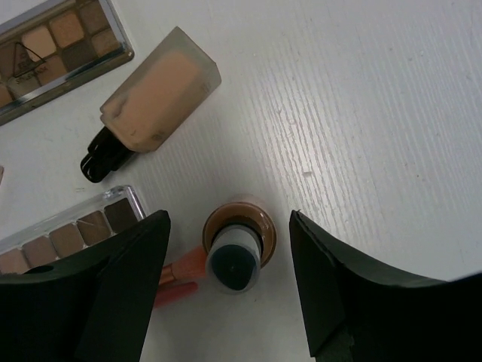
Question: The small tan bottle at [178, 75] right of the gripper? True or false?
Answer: false

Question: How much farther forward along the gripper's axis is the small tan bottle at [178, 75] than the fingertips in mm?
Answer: 68 mm

